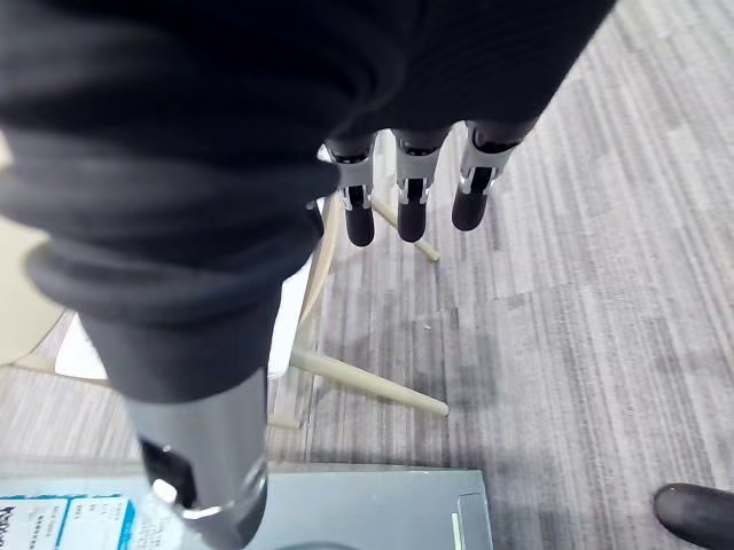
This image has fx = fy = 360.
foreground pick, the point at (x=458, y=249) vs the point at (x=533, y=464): The point at (x=533, y=464).
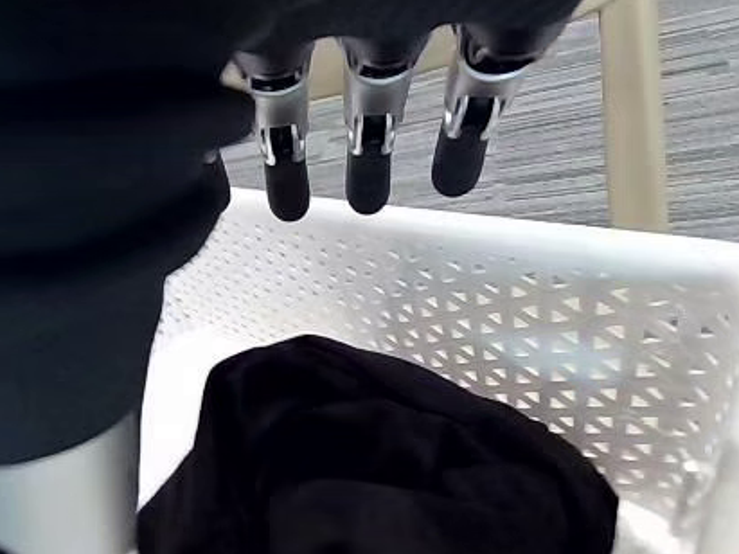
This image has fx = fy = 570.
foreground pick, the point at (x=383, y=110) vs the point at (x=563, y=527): The point at (x=383, y=110).
